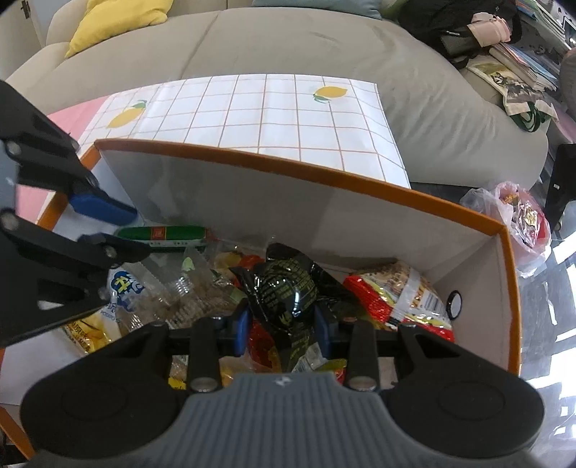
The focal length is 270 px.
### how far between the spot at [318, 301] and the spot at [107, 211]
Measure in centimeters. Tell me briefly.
Straight line: 13.4 cm.

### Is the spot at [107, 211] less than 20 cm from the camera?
yes

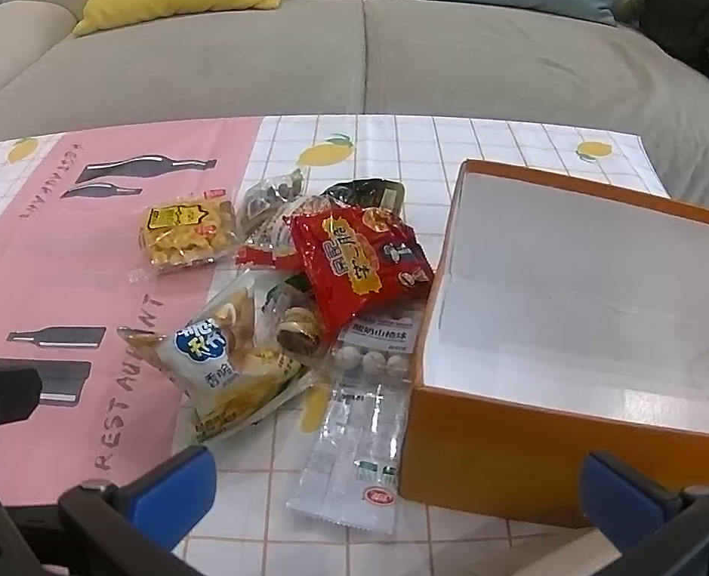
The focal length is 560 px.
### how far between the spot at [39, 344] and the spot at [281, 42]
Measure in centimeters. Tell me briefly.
Straight line: 67.5 cm.

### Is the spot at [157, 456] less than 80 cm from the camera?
yes

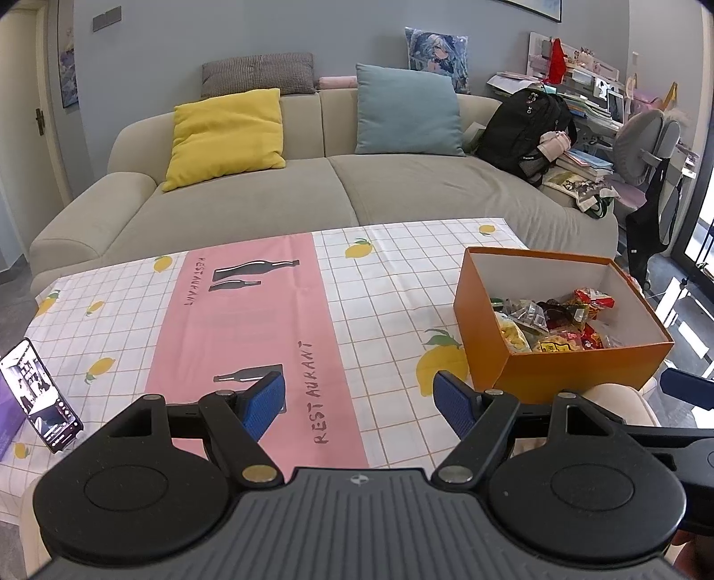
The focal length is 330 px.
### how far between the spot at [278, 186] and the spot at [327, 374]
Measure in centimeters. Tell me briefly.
Straight line: 70.1 cm.

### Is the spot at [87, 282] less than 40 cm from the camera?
no

